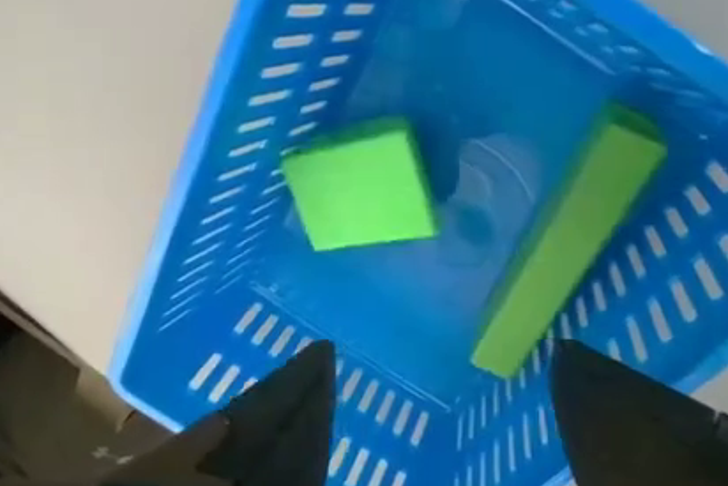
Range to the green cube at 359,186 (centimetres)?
14.5

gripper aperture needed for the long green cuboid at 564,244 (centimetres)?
1.6

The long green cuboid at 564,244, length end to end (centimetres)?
7.8

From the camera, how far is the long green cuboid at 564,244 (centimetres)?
13.6

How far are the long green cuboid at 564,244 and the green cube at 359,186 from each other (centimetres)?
5.2

